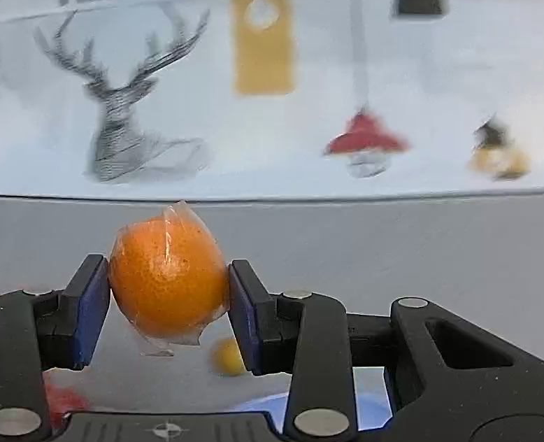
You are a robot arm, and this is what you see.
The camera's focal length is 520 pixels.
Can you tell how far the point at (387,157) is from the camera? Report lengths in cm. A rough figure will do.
50 centimetres

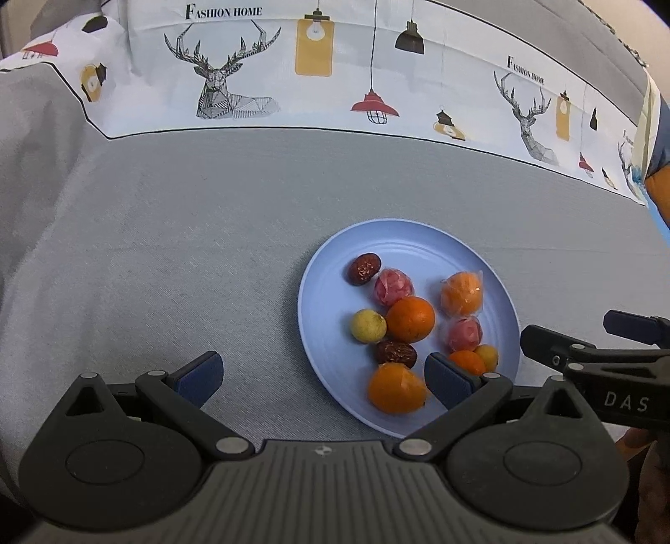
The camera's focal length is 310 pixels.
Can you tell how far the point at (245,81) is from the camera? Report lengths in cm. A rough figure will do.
41 centimetres

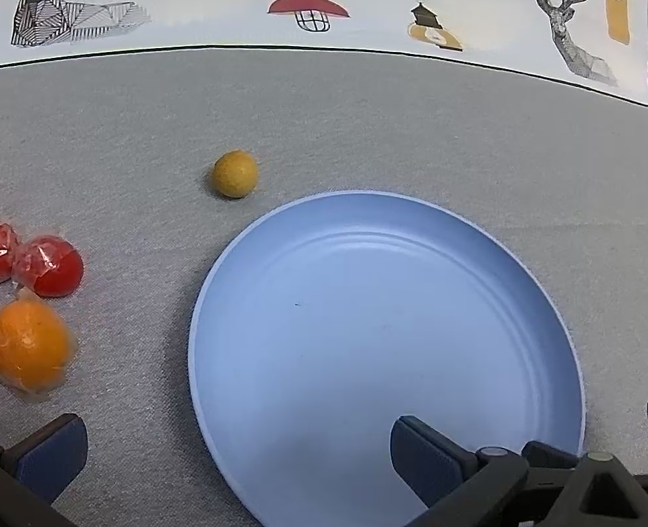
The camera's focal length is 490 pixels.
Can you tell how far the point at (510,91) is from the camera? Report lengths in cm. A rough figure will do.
46 centimetres

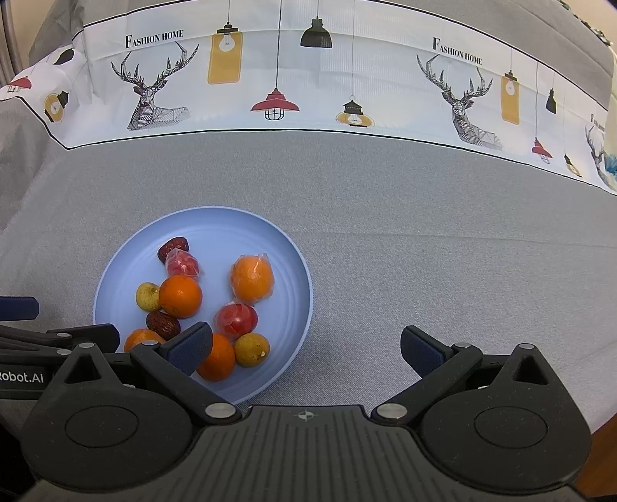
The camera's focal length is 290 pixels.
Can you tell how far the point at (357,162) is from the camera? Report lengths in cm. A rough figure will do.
40 centimetres

